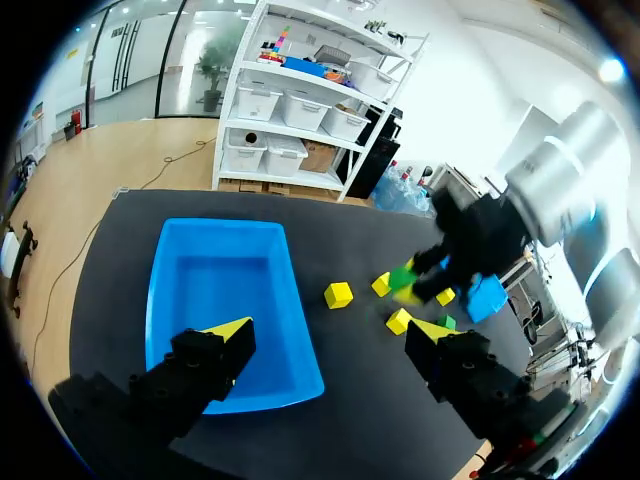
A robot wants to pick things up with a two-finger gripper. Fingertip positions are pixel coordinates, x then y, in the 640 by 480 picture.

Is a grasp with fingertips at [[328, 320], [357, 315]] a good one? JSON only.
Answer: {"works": false, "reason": "misses"}

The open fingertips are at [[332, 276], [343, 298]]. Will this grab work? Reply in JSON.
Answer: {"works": false, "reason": "finger_hits_object"}

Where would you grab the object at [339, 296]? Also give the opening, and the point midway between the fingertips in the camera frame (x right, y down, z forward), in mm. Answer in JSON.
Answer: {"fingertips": [[328, 278], [346, 318]], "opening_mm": 75, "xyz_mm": [11, 85, 327]}

